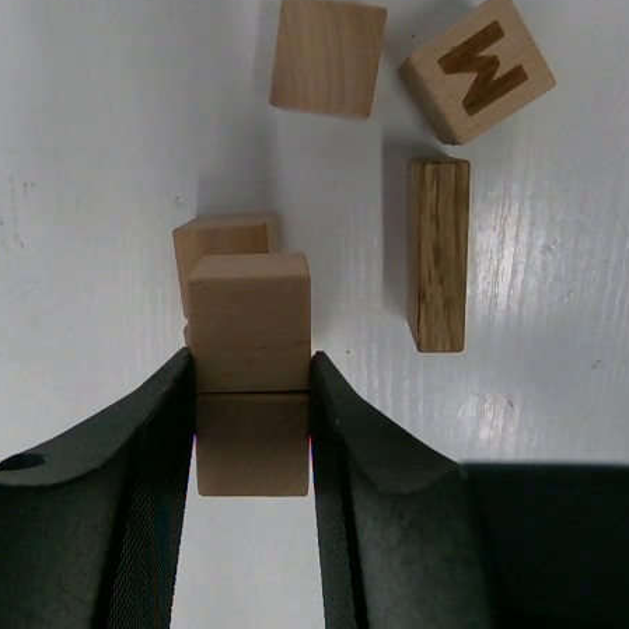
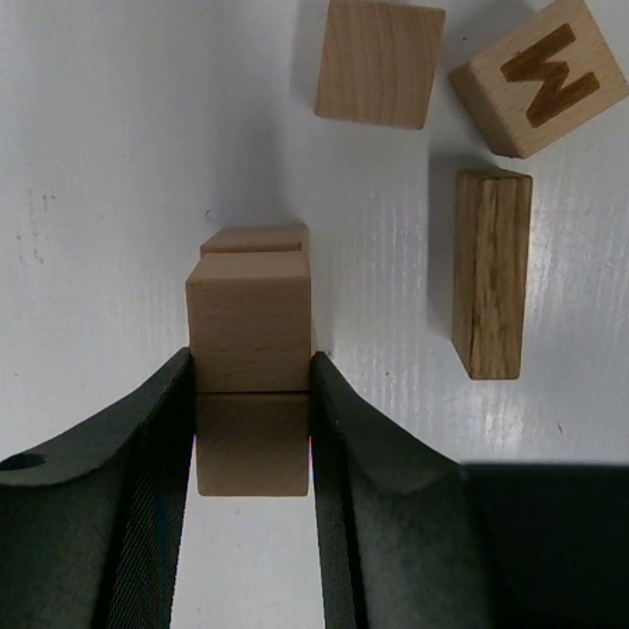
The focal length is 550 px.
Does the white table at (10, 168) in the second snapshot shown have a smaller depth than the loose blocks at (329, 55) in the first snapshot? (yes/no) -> No
